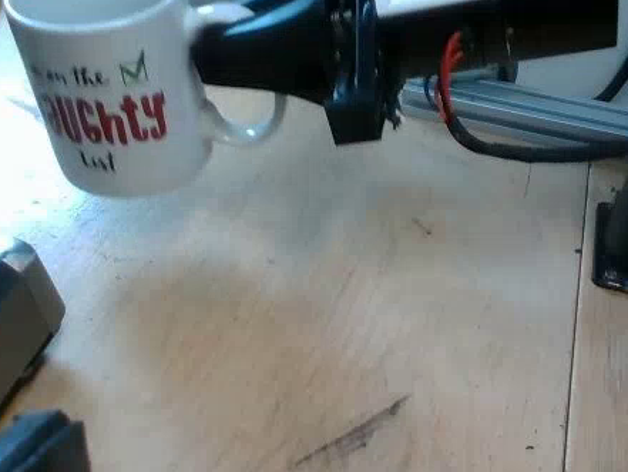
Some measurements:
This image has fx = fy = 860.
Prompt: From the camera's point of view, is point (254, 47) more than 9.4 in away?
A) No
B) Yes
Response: B) Yes

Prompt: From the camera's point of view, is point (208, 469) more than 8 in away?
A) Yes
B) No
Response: A) Yes

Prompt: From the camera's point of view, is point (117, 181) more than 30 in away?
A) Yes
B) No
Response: B) No

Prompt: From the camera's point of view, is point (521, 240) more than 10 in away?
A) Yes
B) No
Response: A) Yes

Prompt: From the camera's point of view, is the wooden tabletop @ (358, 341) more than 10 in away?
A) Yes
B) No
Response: A) Yes

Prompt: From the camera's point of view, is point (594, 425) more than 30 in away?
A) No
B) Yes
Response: A) No

